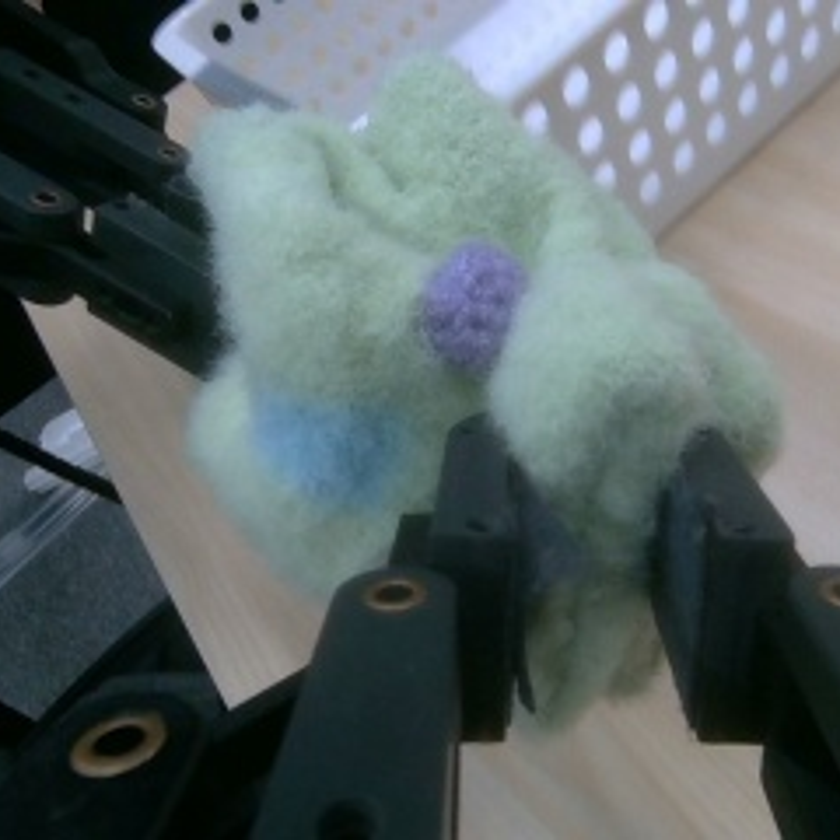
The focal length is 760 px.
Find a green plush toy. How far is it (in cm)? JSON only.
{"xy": [453, 288], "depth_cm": 9.2}
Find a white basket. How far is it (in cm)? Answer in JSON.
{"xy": [652, 82], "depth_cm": 20.9}
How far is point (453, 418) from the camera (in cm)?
9.7
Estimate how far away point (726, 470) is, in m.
0.083
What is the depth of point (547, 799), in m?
0.171
